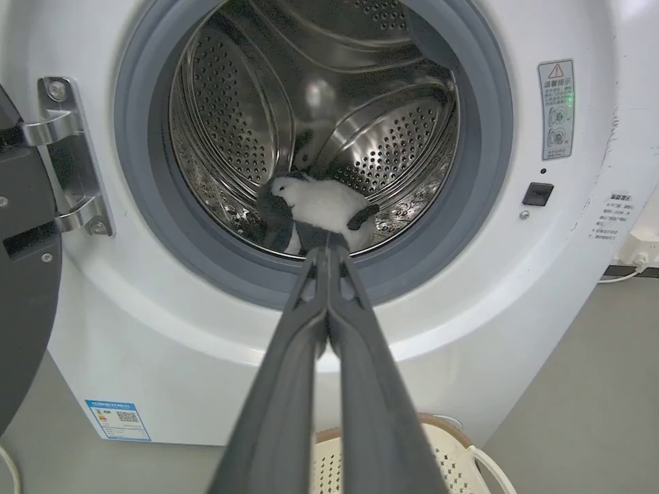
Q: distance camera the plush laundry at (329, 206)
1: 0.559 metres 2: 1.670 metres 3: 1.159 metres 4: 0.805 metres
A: 1
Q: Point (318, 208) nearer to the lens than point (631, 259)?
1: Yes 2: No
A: 1
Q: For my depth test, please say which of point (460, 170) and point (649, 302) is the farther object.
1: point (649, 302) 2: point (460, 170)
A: 1
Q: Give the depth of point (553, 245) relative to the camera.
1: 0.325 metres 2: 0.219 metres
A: 1
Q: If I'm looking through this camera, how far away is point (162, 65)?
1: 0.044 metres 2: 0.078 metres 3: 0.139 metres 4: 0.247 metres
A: 4
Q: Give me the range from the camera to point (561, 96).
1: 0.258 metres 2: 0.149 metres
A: 1
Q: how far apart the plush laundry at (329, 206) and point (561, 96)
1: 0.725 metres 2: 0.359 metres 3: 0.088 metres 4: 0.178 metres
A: 2
